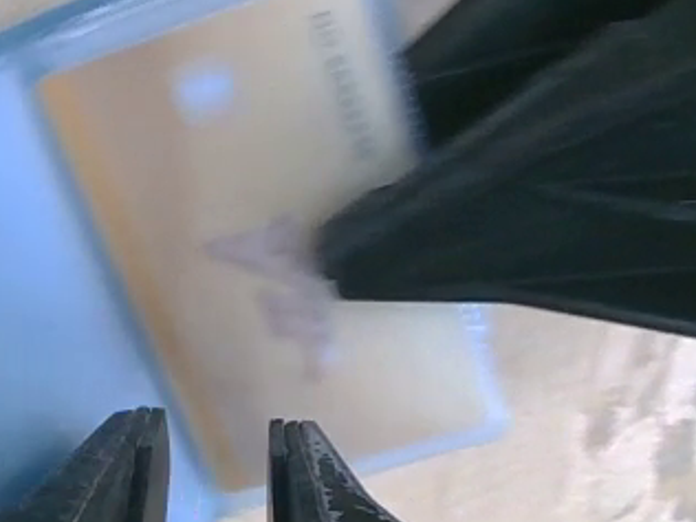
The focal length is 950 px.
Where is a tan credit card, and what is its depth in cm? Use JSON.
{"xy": [234, 124], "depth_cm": 15.0}
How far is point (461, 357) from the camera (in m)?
0.167
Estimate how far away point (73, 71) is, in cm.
15.0
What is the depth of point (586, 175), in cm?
13.6
